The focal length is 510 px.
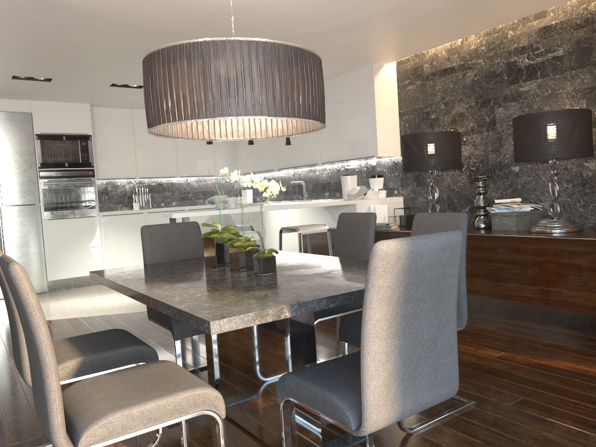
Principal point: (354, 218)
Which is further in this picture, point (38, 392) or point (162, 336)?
point (162, 336)

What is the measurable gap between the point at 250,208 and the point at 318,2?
1.94 meters

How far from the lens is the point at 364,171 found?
6.46 meters

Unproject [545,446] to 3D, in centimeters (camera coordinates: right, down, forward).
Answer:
(79, 95, 213)

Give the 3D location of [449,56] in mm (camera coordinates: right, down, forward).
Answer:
(985, -1673, 5279)

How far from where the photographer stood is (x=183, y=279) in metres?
2.24

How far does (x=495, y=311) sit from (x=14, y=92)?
235 inches

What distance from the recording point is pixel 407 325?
1.50 m

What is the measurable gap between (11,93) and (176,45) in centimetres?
546

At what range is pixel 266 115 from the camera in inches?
79.7

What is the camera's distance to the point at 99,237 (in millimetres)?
7104

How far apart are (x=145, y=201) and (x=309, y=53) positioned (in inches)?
253

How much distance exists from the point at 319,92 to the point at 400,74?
382cm

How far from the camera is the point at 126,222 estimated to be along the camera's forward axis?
7314 mm

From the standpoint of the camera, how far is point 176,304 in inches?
67.6

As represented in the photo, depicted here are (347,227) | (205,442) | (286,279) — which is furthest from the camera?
(347,227)

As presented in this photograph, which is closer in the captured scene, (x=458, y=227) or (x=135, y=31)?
(x=458, y=227)

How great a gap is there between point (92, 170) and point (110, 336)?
540 cm

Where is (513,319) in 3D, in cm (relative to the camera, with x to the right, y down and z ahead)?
(128, 81, 410)

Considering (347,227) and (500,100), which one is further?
(500,100)

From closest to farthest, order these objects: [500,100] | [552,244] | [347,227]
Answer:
[347,227]
[552,244]
[500,100]

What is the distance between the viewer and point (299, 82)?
213 centimetres

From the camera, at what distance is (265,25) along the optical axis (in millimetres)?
4207
